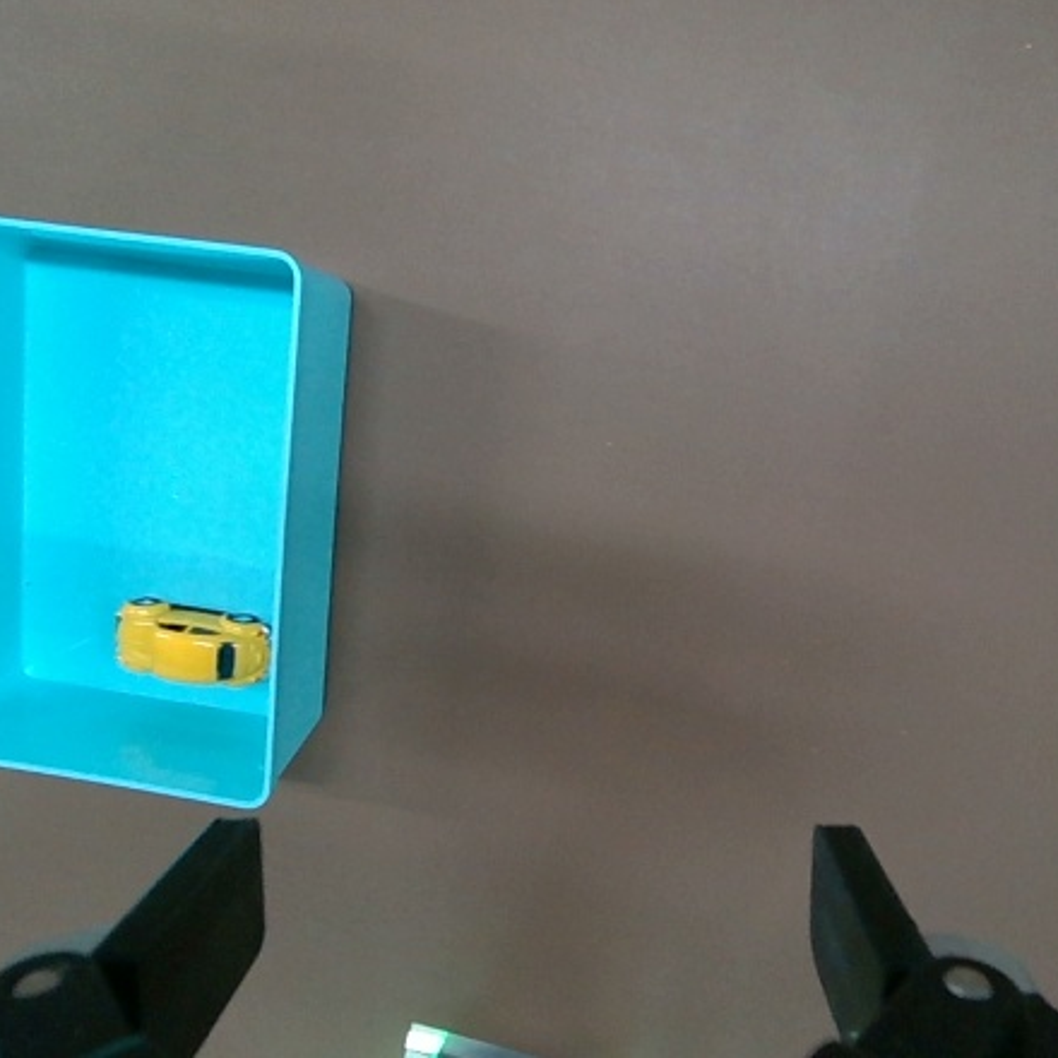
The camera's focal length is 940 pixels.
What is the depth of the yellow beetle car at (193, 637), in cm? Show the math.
Actual span ≈ 4.8 cm
Endpoints: (186, 680), (199, 607)
Span in pixels = √((199 - 186)² + (680 - 607)²) = 74 px
Depth = focal length · actual span / span in pixels = 940 · 4.8 / 74 = 61.0 cm
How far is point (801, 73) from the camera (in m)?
0.549
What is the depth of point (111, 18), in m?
0.583
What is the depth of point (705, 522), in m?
0.596
